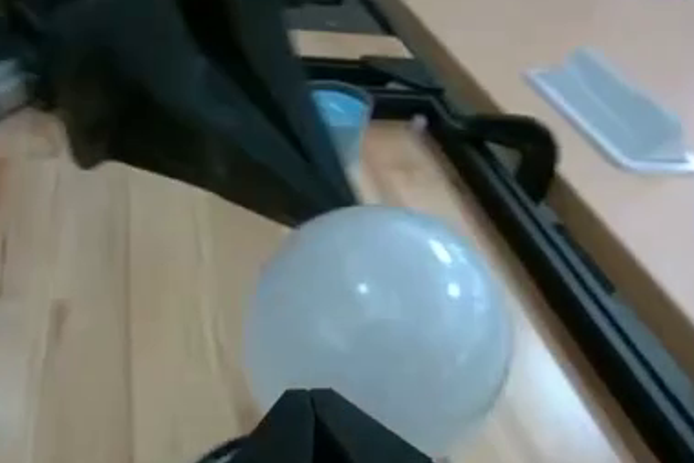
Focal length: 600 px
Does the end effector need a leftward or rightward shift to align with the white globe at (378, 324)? right
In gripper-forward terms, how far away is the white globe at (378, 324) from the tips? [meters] 0.016 m
